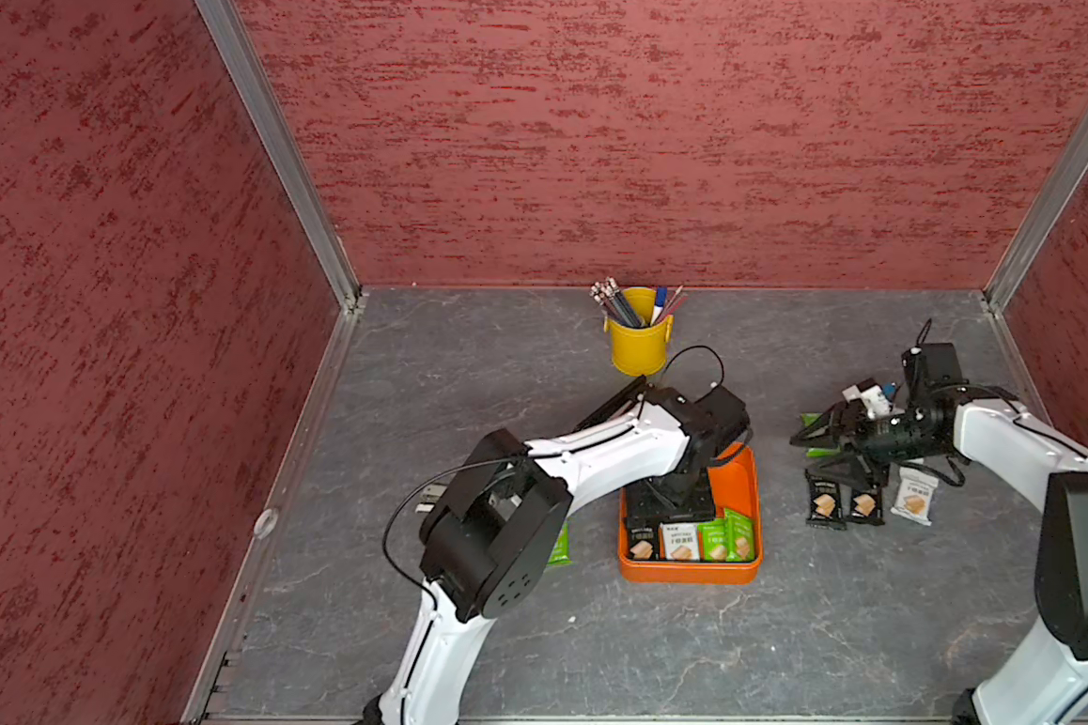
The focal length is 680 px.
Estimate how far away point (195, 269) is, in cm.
85.1
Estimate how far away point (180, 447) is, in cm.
82.9
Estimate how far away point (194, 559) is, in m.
0.85
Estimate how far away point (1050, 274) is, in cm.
112.9
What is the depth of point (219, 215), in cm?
89.8
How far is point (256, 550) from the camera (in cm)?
97.2
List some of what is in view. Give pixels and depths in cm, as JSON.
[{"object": "yellow pencil cup", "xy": [638, 348], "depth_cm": 107.4}, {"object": "coloured pencils bunch", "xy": [605, 293], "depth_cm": 99.1}]
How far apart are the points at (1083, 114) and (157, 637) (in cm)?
139.9
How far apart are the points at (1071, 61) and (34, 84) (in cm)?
120.5
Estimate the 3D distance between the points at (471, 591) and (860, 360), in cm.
81.2
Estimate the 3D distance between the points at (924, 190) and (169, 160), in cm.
105.8
